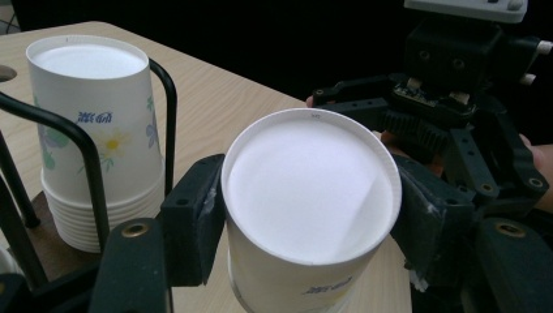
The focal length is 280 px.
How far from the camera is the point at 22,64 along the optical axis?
36.3 centimetres

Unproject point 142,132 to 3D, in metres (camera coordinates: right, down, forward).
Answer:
(-0.078, -0.014, 0.164)

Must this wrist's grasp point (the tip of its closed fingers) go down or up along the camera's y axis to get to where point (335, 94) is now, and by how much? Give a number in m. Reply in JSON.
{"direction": "up", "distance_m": 0.050}

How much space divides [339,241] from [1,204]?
12.4cm

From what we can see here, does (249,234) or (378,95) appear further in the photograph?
(378,95)

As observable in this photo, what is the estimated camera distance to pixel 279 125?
3.68 inches

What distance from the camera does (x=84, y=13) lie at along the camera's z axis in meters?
1.027

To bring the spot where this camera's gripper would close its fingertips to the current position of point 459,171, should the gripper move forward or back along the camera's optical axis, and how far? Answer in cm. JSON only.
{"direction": "forward", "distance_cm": 3.0}

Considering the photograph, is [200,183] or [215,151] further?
[215,151]

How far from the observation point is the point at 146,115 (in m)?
0.163

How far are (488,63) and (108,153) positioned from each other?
21.1 cm

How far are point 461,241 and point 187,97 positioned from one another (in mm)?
401

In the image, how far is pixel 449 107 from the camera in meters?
0.162

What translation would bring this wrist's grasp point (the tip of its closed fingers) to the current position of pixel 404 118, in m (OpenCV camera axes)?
(0.070, -0.031, 0.062)

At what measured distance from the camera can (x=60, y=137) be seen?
0.469ft

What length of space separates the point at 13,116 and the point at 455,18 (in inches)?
15.56

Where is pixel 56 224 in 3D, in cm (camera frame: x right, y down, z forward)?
(-14.9, 4.6, 19.0)

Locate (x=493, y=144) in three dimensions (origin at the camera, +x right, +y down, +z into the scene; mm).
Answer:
(119, -7, 154)

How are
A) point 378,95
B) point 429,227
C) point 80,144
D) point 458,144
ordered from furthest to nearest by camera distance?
point 378,95 → point 458,144 → point 80,144 → point 429,227

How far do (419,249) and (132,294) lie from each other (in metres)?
0.070

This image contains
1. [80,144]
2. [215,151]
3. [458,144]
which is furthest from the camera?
[215,151]

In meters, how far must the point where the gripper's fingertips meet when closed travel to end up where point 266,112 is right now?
0.338

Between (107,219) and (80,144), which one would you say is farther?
(107,219)

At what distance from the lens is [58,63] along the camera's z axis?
0.136 metres

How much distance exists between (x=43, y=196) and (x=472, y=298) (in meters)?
0.274

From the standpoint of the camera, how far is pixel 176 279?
2.87 inches

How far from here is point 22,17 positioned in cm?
115.1
